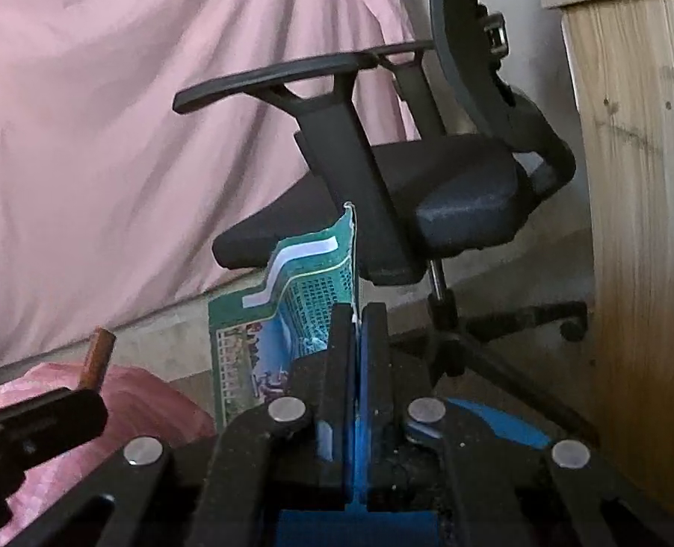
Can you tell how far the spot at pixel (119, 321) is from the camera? 1132 mm
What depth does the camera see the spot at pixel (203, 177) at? 1037 mm
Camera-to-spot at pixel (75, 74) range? 895 mm
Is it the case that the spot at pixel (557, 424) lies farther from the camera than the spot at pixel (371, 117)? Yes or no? no
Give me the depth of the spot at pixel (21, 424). 110 mm
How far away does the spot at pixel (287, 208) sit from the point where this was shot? 676 mm
